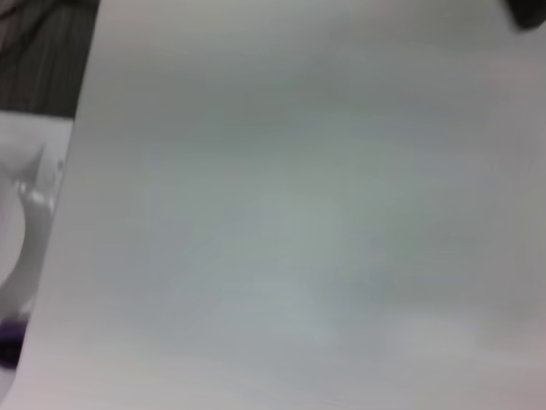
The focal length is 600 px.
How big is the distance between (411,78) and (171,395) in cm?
19.4

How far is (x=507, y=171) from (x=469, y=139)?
25 millimetres

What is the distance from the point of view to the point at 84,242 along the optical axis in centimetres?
29.1

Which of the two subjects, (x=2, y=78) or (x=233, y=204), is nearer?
(x=233, y=204)

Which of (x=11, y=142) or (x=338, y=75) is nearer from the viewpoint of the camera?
(x=338, y=75)

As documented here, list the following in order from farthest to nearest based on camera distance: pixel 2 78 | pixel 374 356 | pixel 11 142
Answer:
pixel 2 78 → pixel 11 142 → pixel 374 356

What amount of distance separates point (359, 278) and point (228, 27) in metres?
0.15

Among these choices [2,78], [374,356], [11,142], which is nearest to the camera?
[374,356]

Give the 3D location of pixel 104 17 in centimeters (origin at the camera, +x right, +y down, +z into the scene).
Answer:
(-8.8, -9.9, 32.2)

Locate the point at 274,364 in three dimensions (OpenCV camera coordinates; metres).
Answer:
(0.001, 0.073, 0.274)

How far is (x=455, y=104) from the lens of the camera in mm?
304

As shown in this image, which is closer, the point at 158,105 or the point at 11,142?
the point at 158,105

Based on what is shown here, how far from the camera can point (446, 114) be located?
303 mm

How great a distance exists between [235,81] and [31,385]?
0.571ft

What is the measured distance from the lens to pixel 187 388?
0.27 metres

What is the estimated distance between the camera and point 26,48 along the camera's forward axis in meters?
0.79

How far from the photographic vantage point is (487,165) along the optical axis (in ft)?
0.97

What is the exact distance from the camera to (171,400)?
0.889 ft

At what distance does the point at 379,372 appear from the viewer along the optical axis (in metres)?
0.27

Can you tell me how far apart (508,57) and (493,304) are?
128 mm

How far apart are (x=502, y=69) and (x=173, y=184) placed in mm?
177

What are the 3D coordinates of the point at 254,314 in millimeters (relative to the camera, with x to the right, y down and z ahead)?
(-9, 51, 280)

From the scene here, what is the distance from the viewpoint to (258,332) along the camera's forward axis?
0.911 ft
